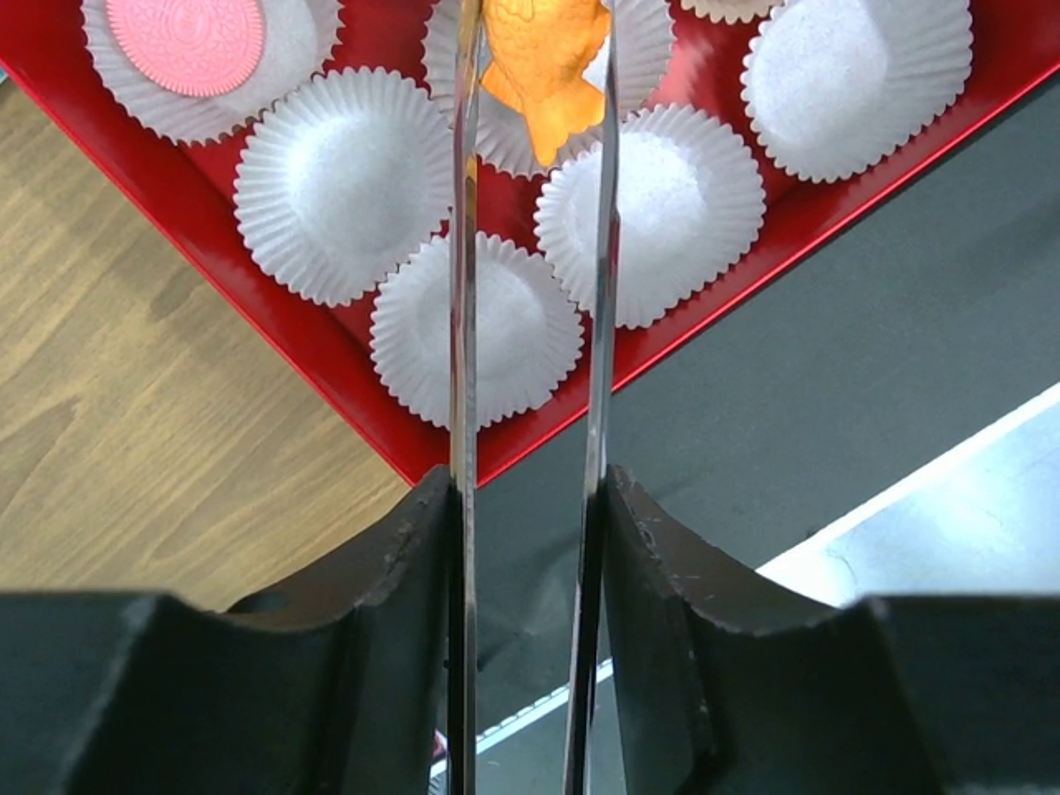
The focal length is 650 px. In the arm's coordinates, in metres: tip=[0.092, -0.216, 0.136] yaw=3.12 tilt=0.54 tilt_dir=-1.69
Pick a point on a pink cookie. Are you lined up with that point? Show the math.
Pink cookie: pixel (196, 48)
Where the gripper would land: (513, 350)
Error right in the image ≈ -0.102 m
Error up in the image ≈ 0.107 m
Image right, in the arm's axes = (cos(yaw), sin(yaw)) = (cos(3.12), sin(3.12)) = (-1.000, 0.022)
Image up, in the arm's axes = (-sin(yaw), cos(yaw)) = (-0.022, -1.000)
Move = error right × image right + error up × image up = -0.102 × (-1.000, 0.022) + 0.107 × (-0.022, -1.000) = (0.100, -0.109) m
New position = tip + move = (0.092, -0.216) + (0.100, -0.109) = (0.192, -0.325) m
Length of the move = √(0.100² + (-0.109)²) = 0.148 m
Lined up (within 0.02 m)? 0.148 ≥ 0.02, so no
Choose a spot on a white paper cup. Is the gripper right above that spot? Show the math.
White paper cup: pixel (343, 186)
Where the gripper would land: (513, 350)
Error right in the image ≈ -0.060 m
Error up in the image ≈ 0.063 m
Image right, in the arm's axes = (cos(yaw), sin(yaw)) = (cos(3.12), sin(3.12)) = (-1.000, 0.022)
Image up, in the arm's axes = (-sin(yaw), cos(yaw)) = (-0.022, -1.000)
Move = error right × image right + error up × image up = -0.060 × (-1.000, 0.022) + 0.063 × (-0.022, -1.000) = (0.059, -0.064) m
New position = tip + move = (0.092, -0.216) + (0.059, -0.064) = (0.151, -0.280) m
Length of the move = √(0.059² + (-0.064)²) = 0.087 m
Lined up (within 0.02 m)? 0.087 ≥ 0.02, so no
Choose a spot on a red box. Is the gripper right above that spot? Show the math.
Red box: pixel (178, 186)
Where the gripper would land: (513, 350)
Error right in the image ≈ -0.111 m
Error up in the image ≈ 0.064 m
Image right, in the arm's axes = (cos(yaw), sin(yaw)) = (cos(3.12), sin(3.12)) = (-1.000, 0.022)
Image up, in the arm's axes = (-sin(yaw), cos(yaw)) = (-0.022, -1.000)
Move = error right × image right + error up × image up = -0.111 × (-1.000, 0.022) + 0.064 × (-0.022, -1.000) = (0.110, -0.066) m
New position = tip + move = (0.092, -0.216) + (0.110, -0.066) = (0.202, -0.282) m
Length of the move = √(0.110² + (-0.066)²) = 0.128 m
Lined up (within 0.02 m)? 0.128 ≥ 0.02, so no
